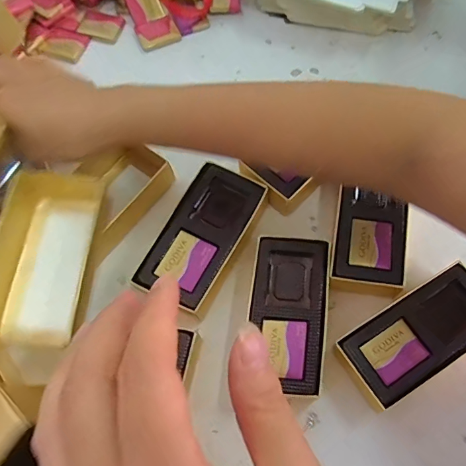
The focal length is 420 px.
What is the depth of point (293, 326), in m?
0.295
